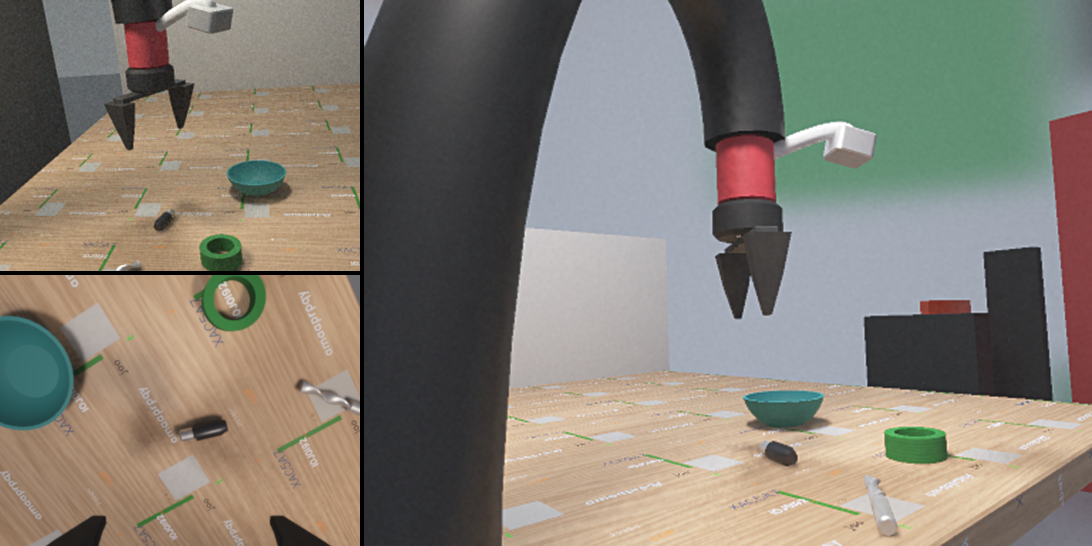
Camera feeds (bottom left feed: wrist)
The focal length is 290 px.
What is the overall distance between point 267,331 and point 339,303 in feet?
0.20

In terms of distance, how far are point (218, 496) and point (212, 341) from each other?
14.8 cm

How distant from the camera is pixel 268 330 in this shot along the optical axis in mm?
245

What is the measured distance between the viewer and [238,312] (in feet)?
0.79

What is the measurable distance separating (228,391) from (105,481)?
0.474ft

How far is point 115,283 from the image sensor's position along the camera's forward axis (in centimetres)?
23.6

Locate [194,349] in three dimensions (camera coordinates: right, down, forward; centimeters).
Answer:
(1.3, -5.2, 24.9)

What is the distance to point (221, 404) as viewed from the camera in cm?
26.1

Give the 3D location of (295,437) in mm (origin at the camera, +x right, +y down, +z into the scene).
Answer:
(107, 25, 270)

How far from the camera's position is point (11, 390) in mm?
252

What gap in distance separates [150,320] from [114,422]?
0.10m

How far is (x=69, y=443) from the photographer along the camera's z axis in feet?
0.89

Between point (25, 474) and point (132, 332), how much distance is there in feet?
0.55

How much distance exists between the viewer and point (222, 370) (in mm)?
254

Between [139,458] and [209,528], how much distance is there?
0.334 feet

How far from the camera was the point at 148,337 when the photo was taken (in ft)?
0.81

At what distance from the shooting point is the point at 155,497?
28.5cm

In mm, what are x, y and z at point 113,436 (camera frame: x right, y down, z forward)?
(-61, 24, 269)
